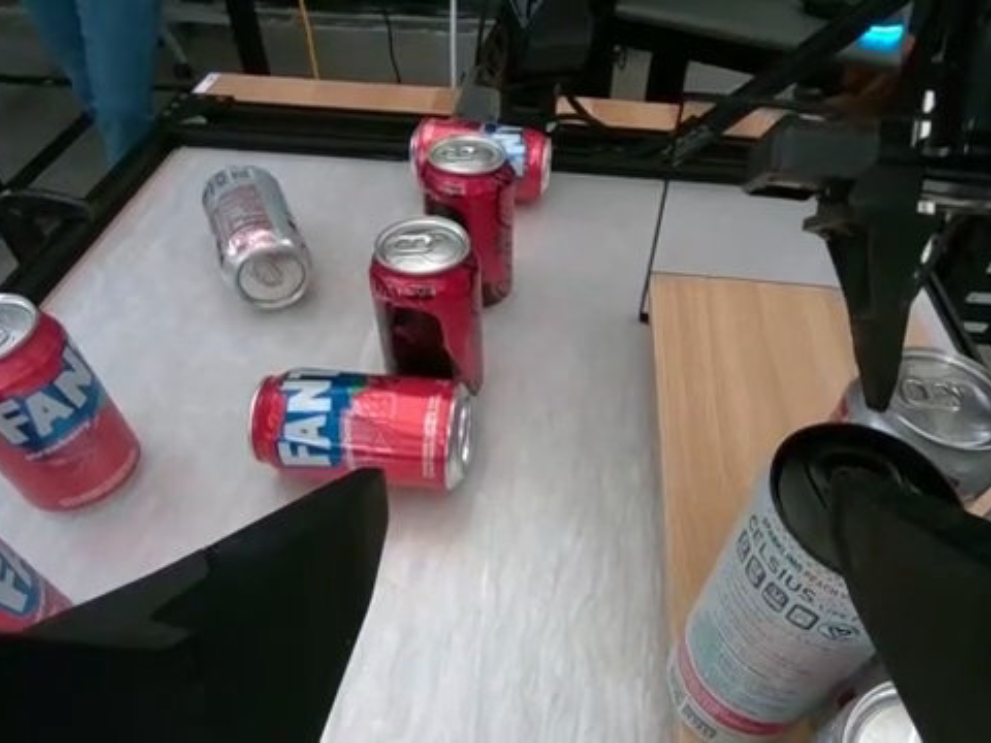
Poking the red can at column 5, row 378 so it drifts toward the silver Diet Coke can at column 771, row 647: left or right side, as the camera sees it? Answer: Left.
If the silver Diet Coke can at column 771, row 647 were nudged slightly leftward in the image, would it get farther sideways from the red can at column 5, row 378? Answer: No.
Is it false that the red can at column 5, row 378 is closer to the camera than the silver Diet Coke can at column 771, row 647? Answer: Yes.
